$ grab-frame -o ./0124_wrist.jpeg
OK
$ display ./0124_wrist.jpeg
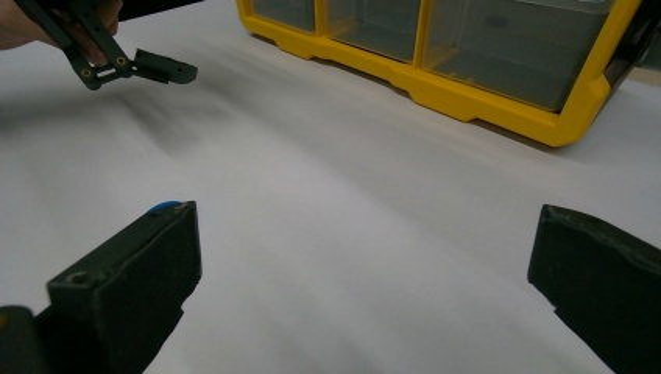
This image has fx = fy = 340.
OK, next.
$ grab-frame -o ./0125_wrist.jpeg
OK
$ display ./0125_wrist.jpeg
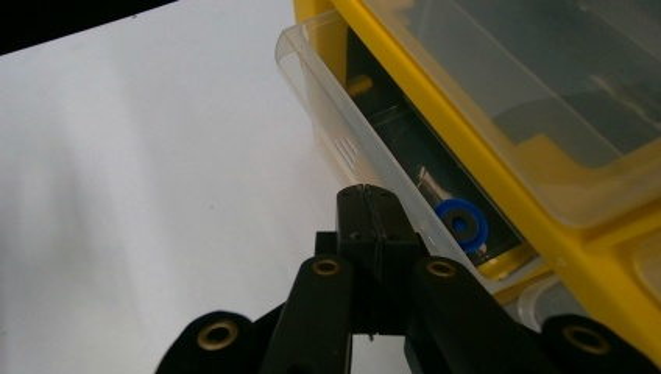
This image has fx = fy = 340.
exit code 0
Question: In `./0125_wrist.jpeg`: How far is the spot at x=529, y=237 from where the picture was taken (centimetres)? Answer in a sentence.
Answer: The camera is 8.9 cm from the spot at x=529, y=237.

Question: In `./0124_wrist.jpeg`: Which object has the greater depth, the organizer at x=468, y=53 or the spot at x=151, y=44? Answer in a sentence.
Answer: That would be the spot at x=151, y=44.

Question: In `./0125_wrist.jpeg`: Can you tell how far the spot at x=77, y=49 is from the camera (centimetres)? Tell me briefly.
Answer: About 28.7 cm.

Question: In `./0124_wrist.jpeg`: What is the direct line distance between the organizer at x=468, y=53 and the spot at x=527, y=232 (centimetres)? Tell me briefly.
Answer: Looks like 14.5 cm.

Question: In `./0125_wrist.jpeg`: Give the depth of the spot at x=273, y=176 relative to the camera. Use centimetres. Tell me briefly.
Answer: Estimated at 22.9 cm.

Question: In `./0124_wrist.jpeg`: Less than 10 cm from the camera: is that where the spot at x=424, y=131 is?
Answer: nope

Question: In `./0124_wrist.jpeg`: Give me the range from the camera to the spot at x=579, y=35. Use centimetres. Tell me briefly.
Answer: Somewhere near 20.3 cm.

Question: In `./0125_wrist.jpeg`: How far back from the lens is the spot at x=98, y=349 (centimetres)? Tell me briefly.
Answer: 18.6 cm or so.

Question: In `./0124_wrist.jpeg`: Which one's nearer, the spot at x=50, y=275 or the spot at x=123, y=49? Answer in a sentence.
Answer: The spot at x=50, y=275 is nearer the lens.

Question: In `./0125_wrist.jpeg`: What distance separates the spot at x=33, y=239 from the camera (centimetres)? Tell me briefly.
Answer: Around 21.5 cm.

